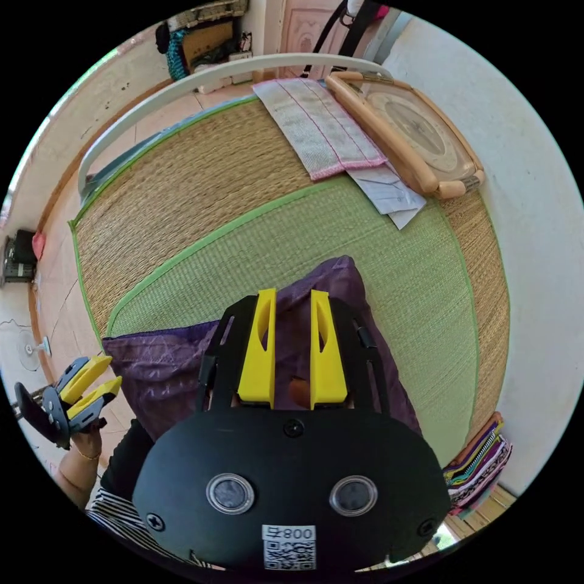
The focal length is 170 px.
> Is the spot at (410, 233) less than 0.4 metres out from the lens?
Yes.
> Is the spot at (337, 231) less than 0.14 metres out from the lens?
No.
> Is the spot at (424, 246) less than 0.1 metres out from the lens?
No.
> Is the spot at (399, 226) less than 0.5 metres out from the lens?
Yes.
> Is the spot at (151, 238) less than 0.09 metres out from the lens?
No.
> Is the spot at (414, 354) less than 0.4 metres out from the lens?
Yes.
